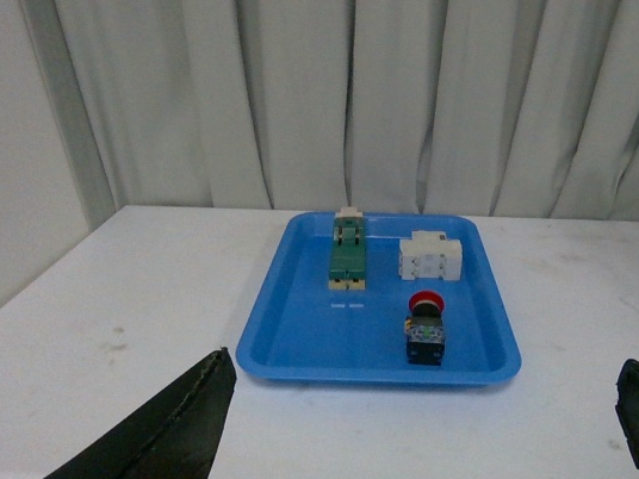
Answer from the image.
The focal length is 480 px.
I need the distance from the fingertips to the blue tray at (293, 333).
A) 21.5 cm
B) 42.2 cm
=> B
